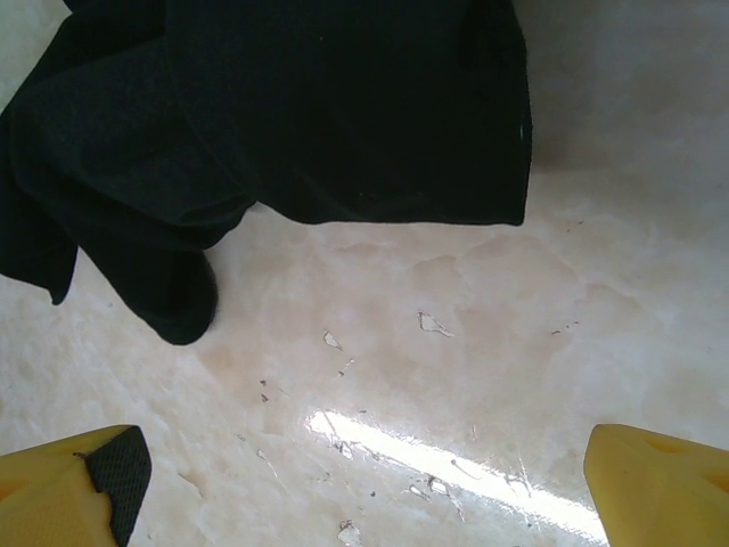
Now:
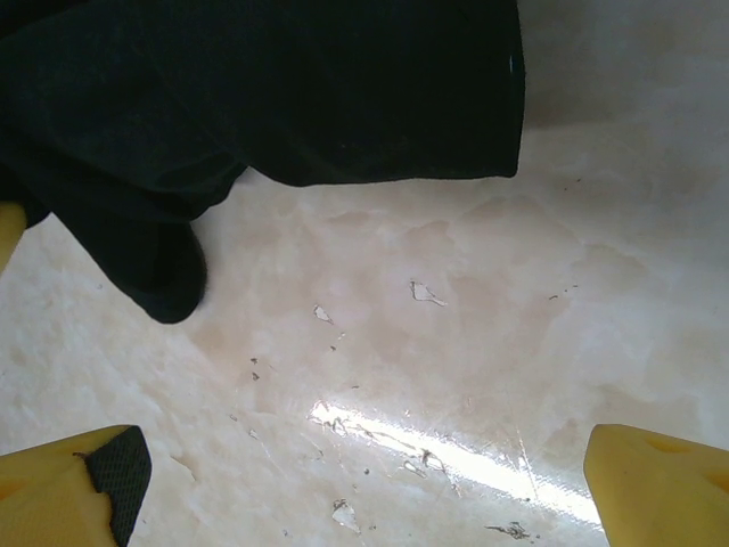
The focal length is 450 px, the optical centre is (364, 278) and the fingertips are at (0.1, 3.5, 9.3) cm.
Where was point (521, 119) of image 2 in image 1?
[528, 174]
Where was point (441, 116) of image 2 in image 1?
[455, 173]
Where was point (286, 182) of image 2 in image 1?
[303, 221]
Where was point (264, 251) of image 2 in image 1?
[275, 278]
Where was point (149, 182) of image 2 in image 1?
[170, 217]
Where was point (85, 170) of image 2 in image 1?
[109, 203]
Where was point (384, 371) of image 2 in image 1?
[391, 397]
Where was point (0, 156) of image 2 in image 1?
[31, 192]
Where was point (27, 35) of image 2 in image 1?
[63, 82]
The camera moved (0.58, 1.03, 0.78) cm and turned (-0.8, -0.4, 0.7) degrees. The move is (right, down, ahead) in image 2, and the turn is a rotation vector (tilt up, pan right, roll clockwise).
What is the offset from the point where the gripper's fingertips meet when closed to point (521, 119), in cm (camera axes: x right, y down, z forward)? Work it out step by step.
Same point in image 1: (528, 174)
Lens distortion: small
Corrected for the turn = (528, 174) rotated by (0.8, 0.4, -0.7) degrees = (531, 165)
Disparity in y = 165 - 119 = 46 px
Pixels from centre = 165 - 278 = -113 px
Depth = (focal length × move down - pixels from centre × move ahead) / disparity = (450 × 1.03 - (-113) × 0.78) / 46 = (463.5 - (-88.14)) / 46 = 551.64 / 46 = 12.0 cm
Right of the camera = (x - centre x) × depth / focal length = (521 - 364) × 12.0 / 450 = 4.2 cm
Down from the camera = (y - centre y) × depth / focal length = (119 - 278) × 12.0 / 450 = -4.2 cm
Offset = (right, down, depth) - fingertips = (4.2, -4.2, 12.0) - (0.1, 3.5, 9.3) = (4.1, -7.7, 2.7) cm
Between the fingers? no
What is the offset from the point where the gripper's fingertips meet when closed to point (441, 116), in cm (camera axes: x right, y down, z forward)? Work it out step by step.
Same point in image 1: (455, 173)
Lens distortion: small
Corrected for the turn = (455, 173) rotated by (0.8, 0.4, -0.7) degrees = (457, 165)
Disparity in y = 165 - 116 = 49 px
Pixels from centre = 165 - 278 = -113 px
Depth = (focal length × move down - pixels from centre × move ahead) / disparity = (450 × 1.03 - (-113) × 0.78) / 49 = (463.5 - (-88.14)) / 49 = 551.64 / 49 = 11.3 cm
Right of the camera = (x - centre x) × depth / focal length = (441 - 364) × 11.3 / 450 = 1.9 cm
Down from the camera = (y - centre y) × depth / focal length = (116 - 278) × 11.3 / 450 = -4.1 cm
Offset = (right, down, depth) - fingertips = (1.9, -4.1, 11.3) - (0.1, 3.5, 9.3) = (1.8, -7.6, 2.0) cm
Between the fingers? no
